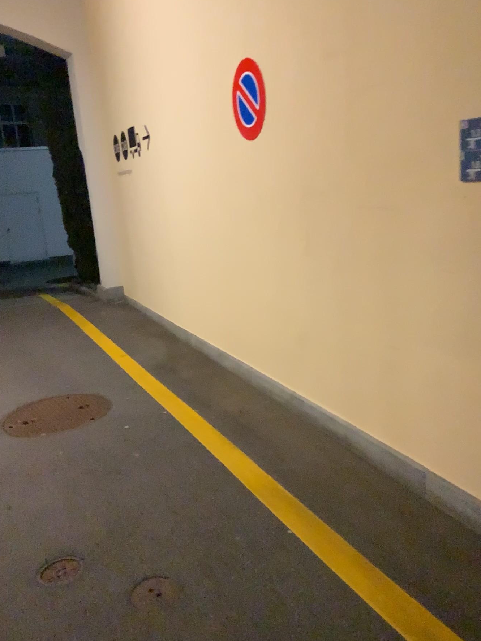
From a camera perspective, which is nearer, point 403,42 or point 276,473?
point 403,42

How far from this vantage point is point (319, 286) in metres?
3.29

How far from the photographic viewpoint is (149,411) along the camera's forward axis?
13.5 ft

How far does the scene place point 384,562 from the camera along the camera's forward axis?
7.48ft

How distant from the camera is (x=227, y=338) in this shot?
15.6 ft

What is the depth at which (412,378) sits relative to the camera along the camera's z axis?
268 centimetres

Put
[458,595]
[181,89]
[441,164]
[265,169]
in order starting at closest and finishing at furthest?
[458,595] → [441,164] → [265,169] → [181,89]

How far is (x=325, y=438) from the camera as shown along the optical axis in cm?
340

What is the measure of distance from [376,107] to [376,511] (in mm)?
1822

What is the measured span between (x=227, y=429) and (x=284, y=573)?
143cm

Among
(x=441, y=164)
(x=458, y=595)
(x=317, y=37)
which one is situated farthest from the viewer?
(x=317, y=37)

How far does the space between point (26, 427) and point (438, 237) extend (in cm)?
302

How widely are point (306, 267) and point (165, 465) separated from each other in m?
1.40

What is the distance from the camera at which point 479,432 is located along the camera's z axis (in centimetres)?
233

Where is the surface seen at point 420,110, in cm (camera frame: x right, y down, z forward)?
(73, -86, 230)

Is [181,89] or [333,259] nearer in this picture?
[333,259]

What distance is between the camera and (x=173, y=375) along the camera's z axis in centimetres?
479

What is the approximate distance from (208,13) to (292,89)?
1354mm

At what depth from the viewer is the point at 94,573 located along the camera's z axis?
2.38 meters

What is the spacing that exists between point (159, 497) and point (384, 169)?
193cm

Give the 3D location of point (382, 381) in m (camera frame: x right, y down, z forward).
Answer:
(0.72, 0.31, 2.90)

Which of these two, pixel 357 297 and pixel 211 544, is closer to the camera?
pixel 211 544

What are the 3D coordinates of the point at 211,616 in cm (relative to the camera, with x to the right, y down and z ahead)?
(-10, 107, 208)
